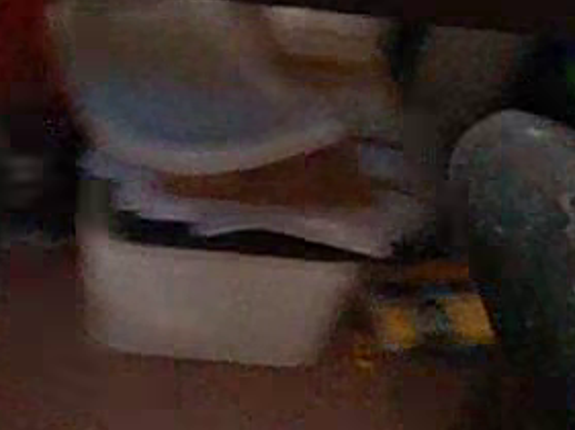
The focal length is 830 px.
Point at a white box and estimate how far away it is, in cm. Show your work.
Pixel: (195, 287)
Edge pixels: (78, 258), (329, 334)
Span in pixels = √((329 − 78)² + (334 − 258)²) = 262 px
Real span ≈ 28.6 cm
Distance = focal length × real span / span in pixels = 830 × 28.6 / 262 = 90.6 cm
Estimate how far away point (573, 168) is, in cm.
8.1
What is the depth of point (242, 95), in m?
0.88
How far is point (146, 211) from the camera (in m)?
0.79
